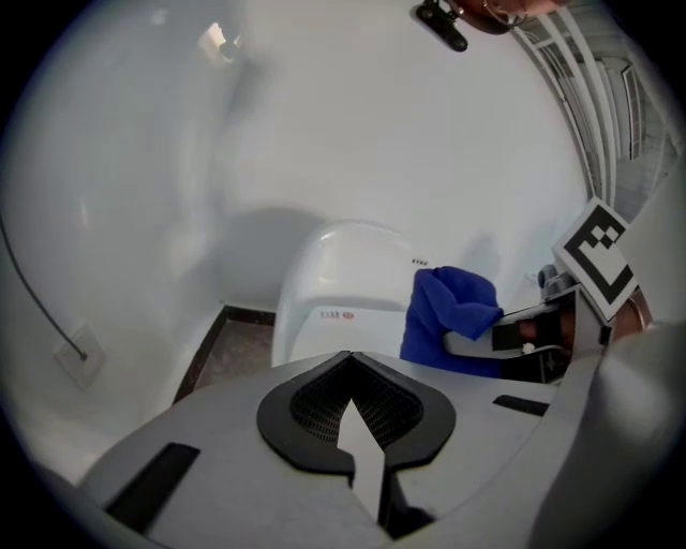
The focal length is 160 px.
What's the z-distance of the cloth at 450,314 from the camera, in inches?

4.9 inches

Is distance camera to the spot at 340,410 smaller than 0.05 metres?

nope

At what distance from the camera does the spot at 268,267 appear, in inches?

25.7 inches

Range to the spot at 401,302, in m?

0.428 metres

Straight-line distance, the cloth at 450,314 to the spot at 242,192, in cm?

70.0 centimetres

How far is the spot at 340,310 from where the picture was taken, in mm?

317 millimetres

